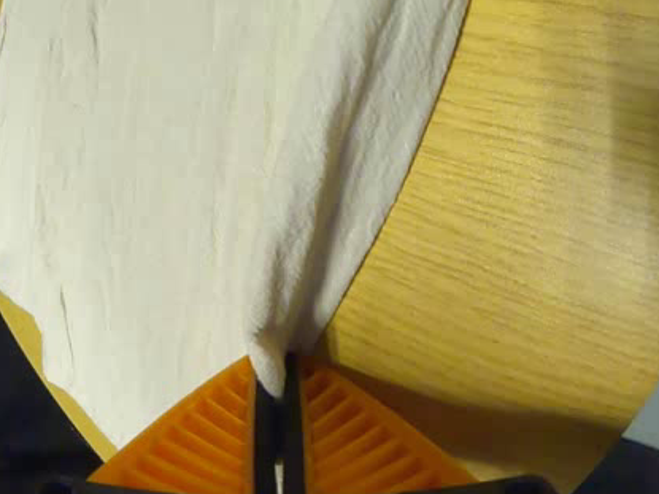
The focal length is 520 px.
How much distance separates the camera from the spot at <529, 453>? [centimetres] About 10.8 centimetres.
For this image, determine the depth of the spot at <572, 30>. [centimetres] About 8.4 centimetres.
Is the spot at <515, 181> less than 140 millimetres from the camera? Yes.
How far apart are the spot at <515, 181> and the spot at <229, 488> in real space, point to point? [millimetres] About 88 millimetres.
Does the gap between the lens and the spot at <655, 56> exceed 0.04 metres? Yes.
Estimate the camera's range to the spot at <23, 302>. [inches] About 12.4 inches.
